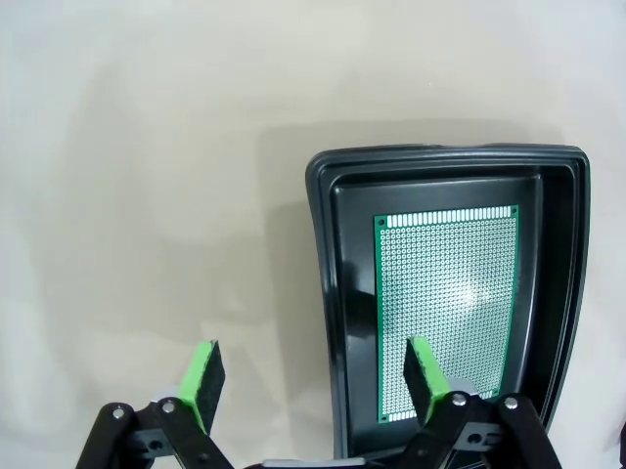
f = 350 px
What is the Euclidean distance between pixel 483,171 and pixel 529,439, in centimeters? Close to 11.8 centimeters.
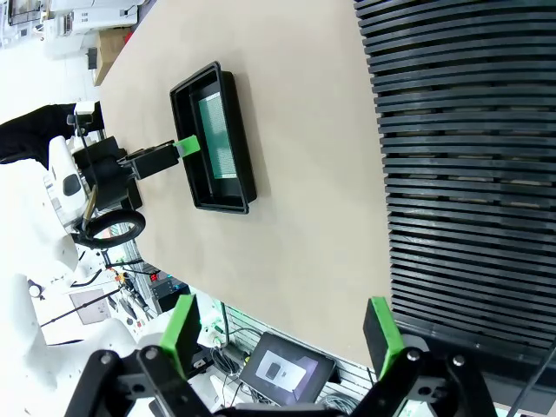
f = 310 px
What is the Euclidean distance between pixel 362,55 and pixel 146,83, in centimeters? Close to 48.2 centimeters.
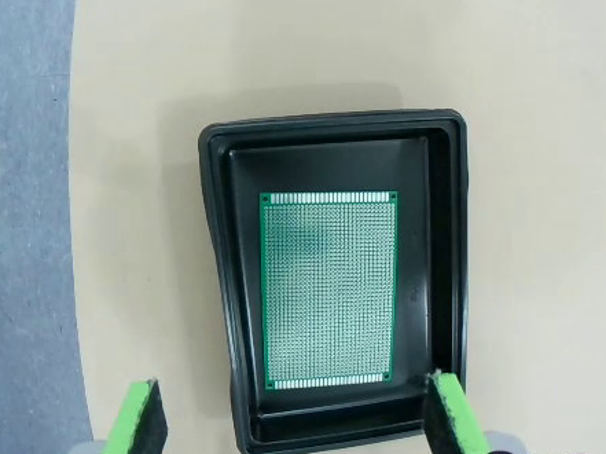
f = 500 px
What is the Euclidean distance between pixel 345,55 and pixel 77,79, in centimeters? Close to 15.1 centimeters.
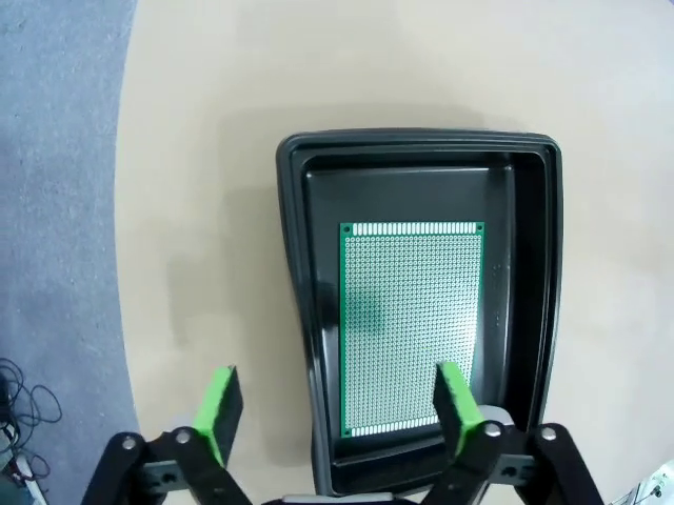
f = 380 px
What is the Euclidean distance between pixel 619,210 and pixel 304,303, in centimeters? Close to 23.5 centimeters.
